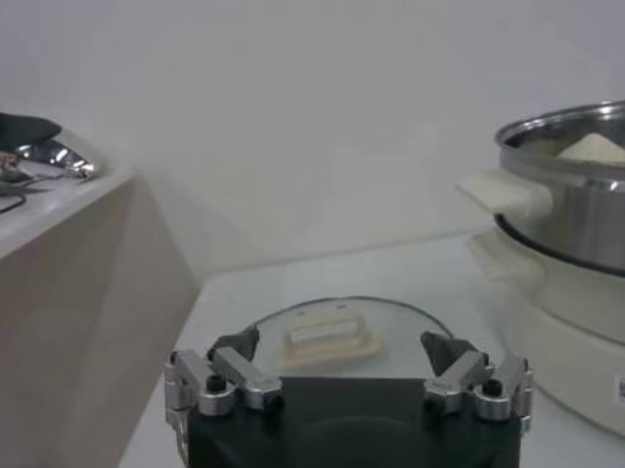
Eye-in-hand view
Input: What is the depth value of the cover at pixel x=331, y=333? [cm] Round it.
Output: About 44 centimetres
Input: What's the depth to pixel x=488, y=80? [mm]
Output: About 608 millimetres
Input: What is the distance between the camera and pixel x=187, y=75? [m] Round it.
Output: About 0.62 metres
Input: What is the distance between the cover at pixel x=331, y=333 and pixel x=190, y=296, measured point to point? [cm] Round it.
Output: About 40 centimetres
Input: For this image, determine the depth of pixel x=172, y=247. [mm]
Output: About 721 millimetres
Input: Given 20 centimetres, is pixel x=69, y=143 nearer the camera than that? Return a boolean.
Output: False
